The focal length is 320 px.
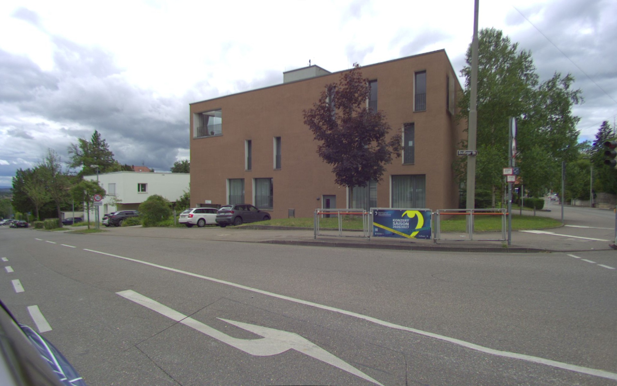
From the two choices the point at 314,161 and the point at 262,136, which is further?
the point at 262,136

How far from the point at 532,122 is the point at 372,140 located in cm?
1008

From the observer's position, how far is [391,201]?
21.2 m

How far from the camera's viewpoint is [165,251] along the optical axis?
11.2m

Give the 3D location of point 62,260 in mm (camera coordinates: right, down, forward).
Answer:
(-7475, 2050, 9953)

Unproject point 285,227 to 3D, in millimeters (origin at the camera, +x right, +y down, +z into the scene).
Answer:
(-939, 1741, 16266)

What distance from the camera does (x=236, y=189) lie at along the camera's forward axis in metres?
29.1

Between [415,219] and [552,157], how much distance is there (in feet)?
41.2

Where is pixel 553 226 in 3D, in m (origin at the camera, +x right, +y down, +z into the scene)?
(10.93, 1.47, 14.04)

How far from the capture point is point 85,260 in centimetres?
960

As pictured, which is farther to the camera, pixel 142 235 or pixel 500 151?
pixel 142 235

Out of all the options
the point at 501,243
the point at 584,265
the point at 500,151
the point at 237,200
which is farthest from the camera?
the point at 237,200

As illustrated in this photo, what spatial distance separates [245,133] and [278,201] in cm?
668

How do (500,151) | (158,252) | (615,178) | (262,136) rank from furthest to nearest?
1. (615,178)
2. (262,136)
3. (500,151)
4. (158,252)

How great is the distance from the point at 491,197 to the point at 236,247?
2190 cm

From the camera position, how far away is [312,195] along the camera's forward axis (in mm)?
24078

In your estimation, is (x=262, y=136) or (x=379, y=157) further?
(x=262, y=136)

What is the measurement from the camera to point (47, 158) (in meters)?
35.3

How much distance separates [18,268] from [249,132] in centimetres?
2017

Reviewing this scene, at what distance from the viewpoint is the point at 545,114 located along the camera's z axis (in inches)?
766

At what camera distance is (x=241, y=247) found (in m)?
11.5

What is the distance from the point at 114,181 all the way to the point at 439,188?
1933 inches

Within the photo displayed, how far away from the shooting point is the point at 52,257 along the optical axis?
10.8 meters
